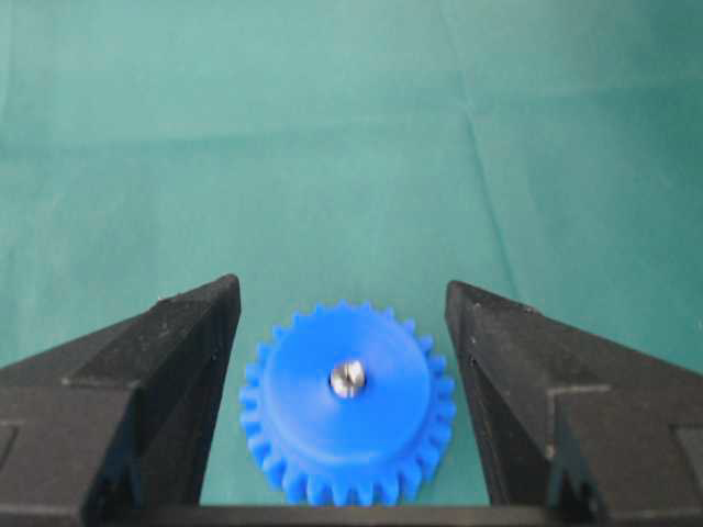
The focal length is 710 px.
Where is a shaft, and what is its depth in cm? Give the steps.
Position in the image: (348, 377)
Opposite edges: (329, 386), (365, 374)
Size in pixels = sqrt((365 - 329)^2 + (386 - 374)^2) = 38 px
Physical size ≈ 1.3 cm
Distance = focal length * physical size / size in pixels = 710 * 1.3 / 38 = 24.3 cm
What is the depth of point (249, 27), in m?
0.407
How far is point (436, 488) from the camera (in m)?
0.275
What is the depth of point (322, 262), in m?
0.327
